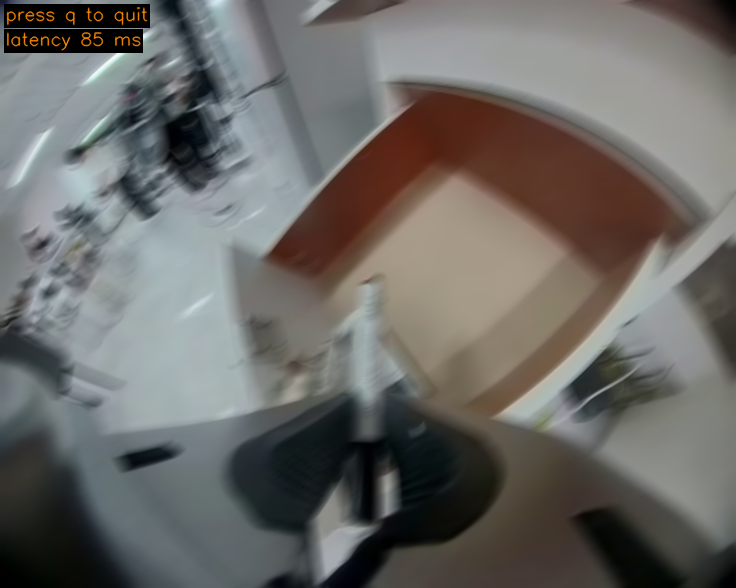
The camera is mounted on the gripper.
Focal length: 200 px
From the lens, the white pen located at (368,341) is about 0.12 m away.
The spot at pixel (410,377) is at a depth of 0.20 m.
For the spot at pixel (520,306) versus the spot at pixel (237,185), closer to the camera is the spot at pixel (520,306).
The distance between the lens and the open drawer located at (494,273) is 0.20 m.
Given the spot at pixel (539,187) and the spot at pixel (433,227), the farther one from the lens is the spot at pixel (433,227).
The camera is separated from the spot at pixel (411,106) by 0.19 m.
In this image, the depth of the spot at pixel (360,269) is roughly 0.29 m.
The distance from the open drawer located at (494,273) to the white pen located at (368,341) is 0.16 m.
